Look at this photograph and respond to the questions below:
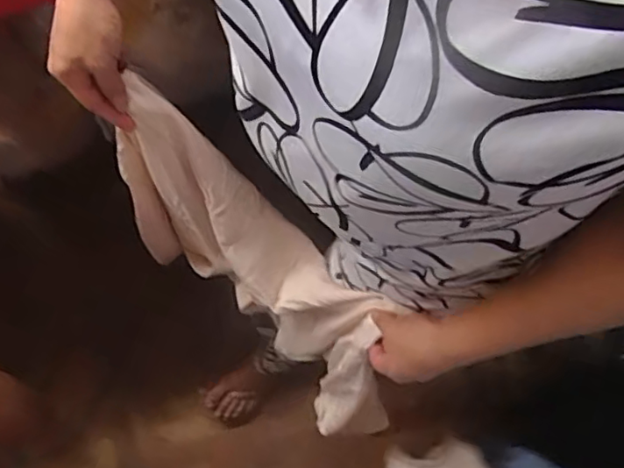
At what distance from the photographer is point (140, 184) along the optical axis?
67.1 cm

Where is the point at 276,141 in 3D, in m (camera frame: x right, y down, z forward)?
(-0.021, -0.055, 0.357)

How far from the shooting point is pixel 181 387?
3.765 feet

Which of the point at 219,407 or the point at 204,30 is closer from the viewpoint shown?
the point at 204,30

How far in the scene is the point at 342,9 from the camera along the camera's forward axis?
24.0 cm

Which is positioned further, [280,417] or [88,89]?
[280,417]

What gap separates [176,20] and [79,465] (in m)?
0.954

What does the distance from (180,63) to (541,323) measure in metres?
0.552

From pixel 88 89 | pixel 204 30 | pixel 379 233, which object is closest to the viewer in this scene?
pixel 379 233

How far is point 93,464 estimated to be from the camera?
125.9 cm

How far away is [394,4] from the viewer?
0.219m

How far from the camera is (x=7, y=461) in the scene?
1.169 metres

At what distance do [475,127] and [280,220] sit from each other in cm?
54.4

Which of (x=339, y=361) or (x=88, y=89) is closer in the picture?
(x=88, y=89)

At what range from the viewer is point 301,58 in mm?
275

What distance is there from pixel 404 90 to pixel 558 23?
0.203 feet

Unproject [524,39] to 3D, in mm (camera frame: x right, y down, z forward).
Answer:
(68, -62, 192)

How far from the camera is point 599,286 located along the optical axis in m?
0.362

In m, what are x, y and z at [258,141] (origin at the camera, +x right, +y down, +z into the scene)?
(-0.034, -0.059, 0.381)

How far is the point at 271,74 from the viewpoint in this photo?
311mm

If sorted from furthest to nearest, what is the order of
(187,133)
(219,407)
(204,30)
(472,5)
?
(219,407) > (204,30) > (187,133) > (472,5)

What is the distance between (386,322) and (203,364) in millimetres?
679
